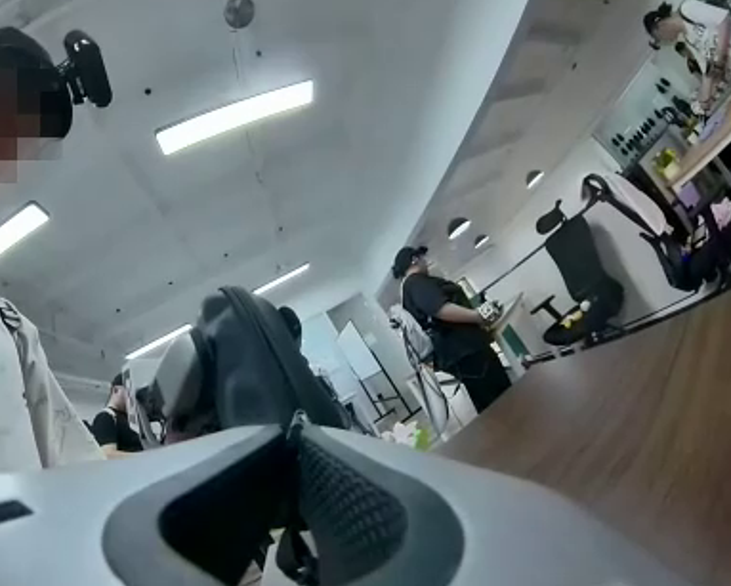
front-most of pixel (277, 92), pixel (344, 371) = pixel (277, 92)
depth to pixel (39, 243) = 6 ft
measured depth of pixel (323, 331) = 18 ft
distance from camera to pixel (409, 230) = 13 ft
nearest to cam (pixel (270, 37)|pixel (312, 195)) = pixel (270, 37)
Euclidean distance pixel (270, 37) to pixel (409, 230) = 9 ft
